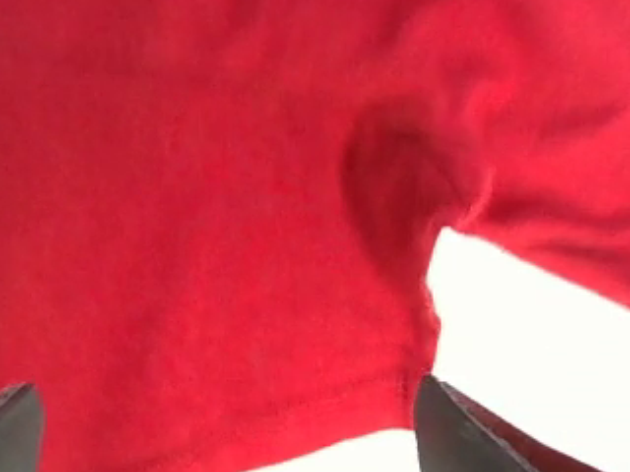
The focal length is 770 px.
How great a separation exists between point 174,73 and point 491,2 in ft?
0.325

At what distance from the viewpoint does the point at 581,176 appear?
279mm

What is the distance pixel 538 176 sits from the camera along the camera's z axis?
273 mm

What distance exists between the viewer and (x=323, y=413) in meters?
0.274

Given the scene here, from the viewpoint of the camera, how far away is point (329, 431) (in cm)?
27.8

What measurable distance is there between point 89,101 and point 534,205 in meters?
0.155

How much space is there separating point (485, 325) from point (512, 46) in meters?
0.099

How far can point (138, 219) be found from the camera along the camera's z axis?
225mm

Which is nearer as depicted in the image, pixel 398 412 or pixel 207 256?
pixel 207 256

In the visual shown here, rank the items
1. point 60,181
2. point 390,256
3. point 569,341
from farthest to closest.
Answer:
point 569,341 → point 390,256 → point 60,181

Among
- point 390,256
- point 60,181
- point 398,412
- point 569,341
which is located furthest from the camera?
point 569,341

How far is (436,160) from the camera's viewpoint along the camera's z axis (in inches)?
10.04

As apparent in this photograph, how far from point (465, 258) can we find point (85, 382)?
0.136 meters

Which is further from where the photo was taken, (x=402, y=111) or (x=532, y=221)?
(x=532, y=221)

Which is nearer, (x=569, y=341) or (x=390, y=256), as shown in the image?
(x=390, y=256)

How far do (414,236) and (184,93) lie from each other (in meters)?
0.091

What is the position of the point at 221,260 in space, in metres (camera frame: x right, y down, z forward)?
(-0.029, 0.008, 0.239)

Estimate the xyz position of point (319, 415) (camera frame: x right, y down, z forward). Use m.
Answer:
(0.002, 0.065, 0.274)

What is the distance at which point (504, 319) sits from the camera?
29.3 cm

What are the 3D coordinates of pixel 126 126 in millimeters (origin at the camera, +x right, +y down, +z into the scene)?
(-53, -30, 214)

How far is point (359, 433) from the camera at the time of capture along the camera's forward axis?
0.284m

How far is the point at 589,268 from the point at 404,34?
11.9 cm

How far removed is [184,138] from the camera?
8.72 inches
